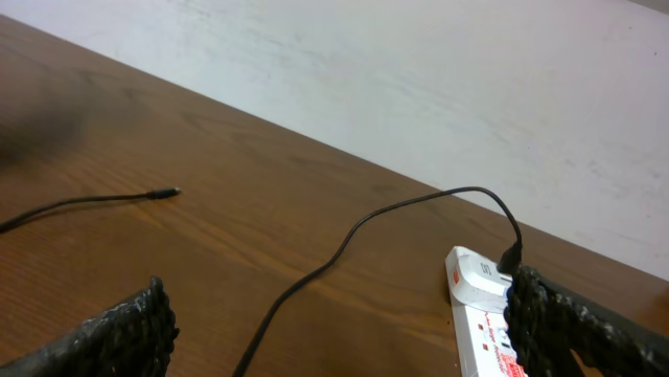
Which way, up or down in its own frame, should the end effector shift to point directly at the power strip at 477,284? down
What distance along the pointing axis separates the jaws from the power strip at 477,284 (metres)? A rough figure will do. 0.18 m
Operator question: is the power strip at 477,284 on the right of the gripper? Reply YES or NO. YES
